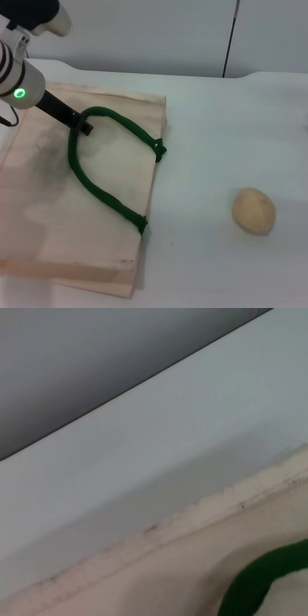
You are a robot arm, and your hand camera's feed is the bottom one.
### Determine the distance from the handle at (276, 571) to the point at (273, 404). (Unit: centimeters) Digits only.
15.0

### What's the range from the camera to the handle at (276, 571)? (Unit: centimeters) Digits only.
19.3

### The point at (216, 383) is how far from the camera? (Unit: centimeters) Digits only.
31.1

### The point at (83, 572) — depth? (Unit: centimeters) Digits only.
17.1

